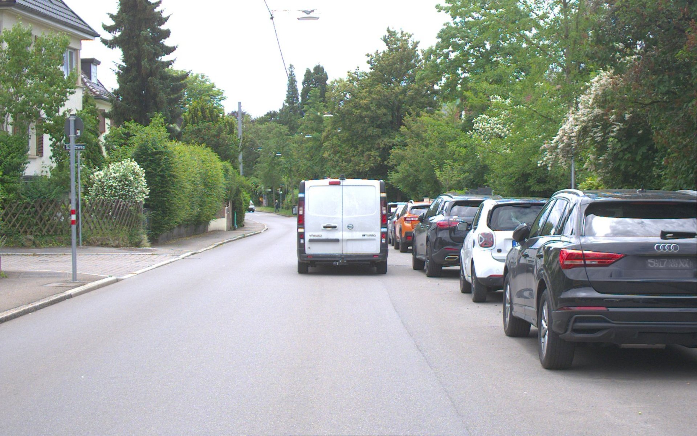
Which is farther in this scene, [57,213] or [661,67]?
[57,213]

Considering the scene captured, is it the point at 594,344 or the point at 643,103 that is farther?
the point at 643,103

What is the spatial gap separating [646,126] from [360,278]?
5880mm

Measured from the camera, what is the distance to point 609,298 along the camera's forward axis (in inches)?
399

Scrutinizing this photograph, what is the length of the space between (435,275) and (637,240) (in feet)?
47.0

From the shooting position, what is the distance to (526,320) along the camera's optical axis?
1331 centimetres

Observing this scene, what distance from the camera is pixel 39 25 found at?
41.1 metres

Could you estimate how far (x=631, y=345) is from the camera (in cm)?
1043

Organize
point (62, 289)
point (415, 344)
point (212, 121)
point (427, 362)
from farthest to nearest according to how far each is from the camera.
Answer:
1. point (212, 121)
2. point (62, 289)
3. point (415, 344)
4. point (427, 362)

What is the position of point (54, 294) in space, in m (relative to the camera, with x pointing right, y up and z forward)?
(-4.41, -1.21, 18.79)

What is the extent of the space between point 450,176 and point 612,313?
63694mm

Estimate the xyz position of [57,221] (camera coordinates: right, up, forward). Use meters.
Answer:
(-8.22, -0.23, 35.40)

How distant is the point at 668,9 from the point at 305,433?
413 inches

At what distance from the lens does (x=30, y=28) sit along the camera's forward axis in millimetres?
35556

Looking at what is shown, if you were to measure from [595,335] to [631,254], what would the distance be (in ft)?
2.37

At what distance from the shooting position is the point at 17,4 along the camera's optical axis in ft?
126

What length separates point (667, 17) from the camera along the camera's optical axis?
53.8ft

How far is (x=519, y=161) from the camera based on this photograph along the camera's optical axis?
3288 cm

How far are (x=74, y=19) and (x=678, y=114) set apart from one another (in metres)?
29.5

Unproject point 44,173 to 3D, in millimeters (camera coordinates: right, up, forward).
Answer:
(-10091, 1350, 41634)

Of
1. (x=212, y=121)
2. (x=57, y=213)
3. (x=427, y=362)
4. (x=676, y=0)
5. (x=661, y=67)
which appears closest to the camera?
(x=427, y=362)

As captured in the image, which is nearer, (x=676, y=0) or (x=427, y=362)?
(x=427, y=362)

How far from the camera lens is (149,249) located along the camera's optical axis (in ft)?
113
